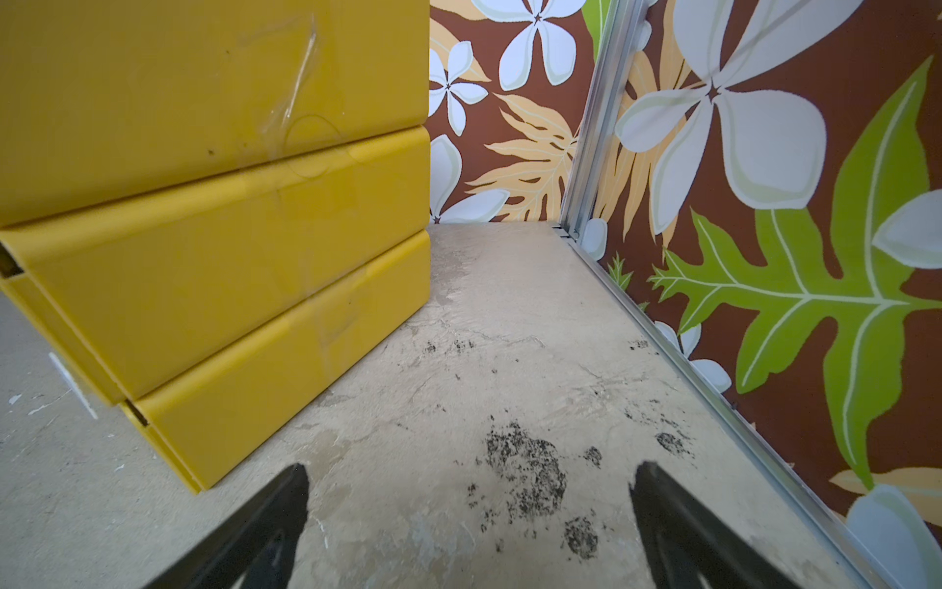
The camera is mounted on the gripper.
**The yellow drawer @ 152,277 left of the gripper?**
Yes

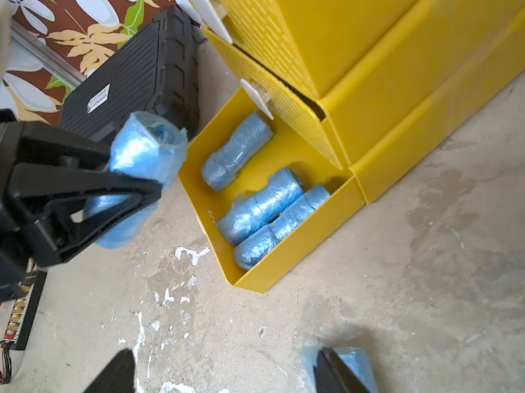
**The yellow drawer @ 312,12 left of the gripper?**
No

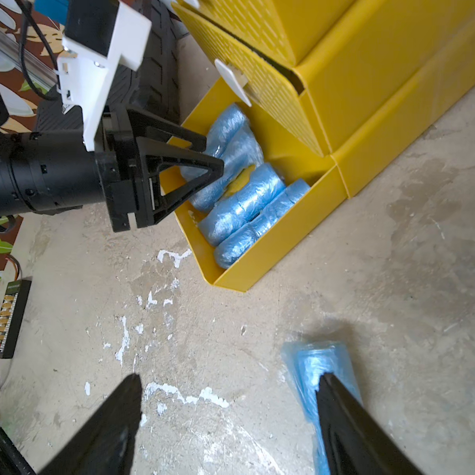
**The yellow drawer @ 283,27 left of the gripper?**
No

